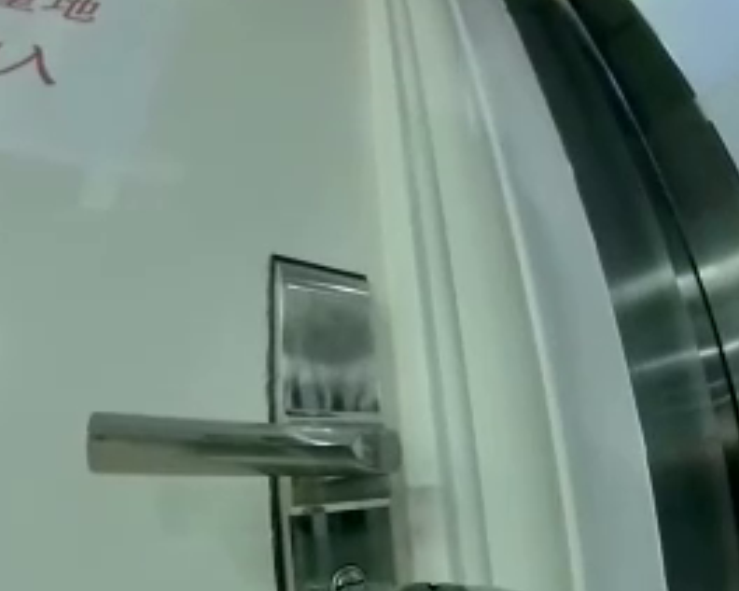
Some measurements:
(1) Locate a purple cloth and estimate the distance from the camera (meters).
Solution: I don't see any purple cloth in this image.
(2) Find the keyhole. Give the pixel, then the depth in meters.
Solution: <340, 578>, 0.186 m
